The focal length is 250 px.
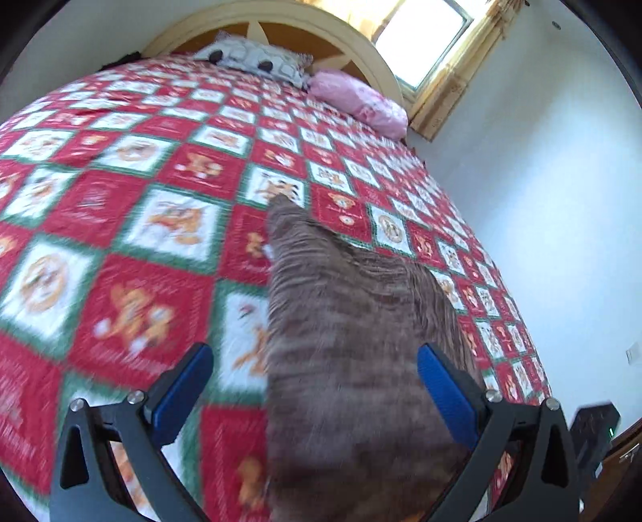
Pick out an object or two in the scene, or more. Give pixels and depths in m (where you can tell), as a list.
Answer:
- white wall (541, 200)
- pink pillow (357, 100): 0.986 m
- brown knitted garment (341, 341)
- rounded headboard (353, 44)
- white patterned pillow (252, 58)

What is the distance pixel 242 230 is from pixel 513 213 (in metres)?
1.840

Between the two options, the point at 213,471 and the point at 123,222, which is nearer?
the point at 213,471

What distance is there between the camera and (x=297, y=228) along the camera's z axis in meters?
0.199

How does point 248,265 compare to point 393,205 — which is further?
point 393,205

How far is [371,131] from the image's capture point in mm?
988

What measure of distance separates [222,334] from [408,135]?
6.200 ft

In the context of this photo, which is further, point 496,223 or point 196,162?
point 496,223

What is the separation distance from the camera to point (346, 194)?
1.189ft

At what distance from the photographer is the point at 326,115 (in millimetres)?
774

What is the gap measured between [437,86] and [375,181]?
1.440m

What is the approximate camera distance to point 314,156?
0.431 metres

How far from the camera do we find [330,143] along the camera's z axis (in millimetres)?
529

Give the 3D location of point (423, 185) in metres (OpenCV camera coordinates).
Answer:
(0.382, -0.306, 0.751)

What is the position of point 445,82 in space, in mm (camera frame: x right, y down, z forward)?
(902, -1304, 1103)

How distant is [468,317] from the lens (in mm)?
335

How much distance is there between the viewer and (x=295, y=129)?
0.497 metres

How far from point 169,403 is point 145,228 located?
0.542ft
